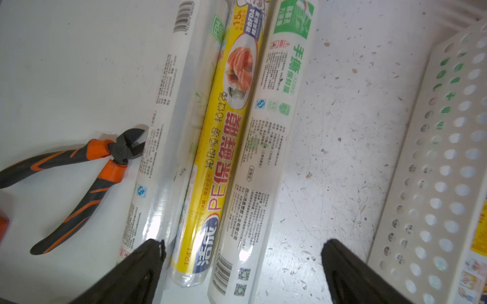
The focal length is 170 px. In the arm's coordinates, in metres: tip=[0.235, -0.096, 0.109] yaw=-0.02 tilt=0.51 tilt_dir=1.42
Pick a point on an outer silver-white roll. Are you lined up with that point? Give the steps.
Outer silver-white roll: at (163, 147)
Where the gripper would land: (238, 213)
Error right in the picture ≈ -0.066 m
Error up in the picture ≈ 0.057 m
Picture right, in the arm's axes = (cos(yaw), sin(yaw)) = (cos(-0.02), sin(-0.02)) = (1.000, -0.020)
Picture up, in the arm's axes = (-sin(yaw), cos(yaw)) = (0.020, 1.000)
Move = error right × picture right + error up × picture up = -0.066 × (1.000, -0.020) + 0.057 × (0.020, 1.000) = (-0.065, 0.058) m
New position = tip + move = (0.235, -0.096) + (-0.065, 0.058) = (0.170, -0.038) m
Length of the move = √((-0.065)² + 0.058²) = 0.087 m
Lined up (within 0.02 m)? 0.087 ≥ 0.02, so no
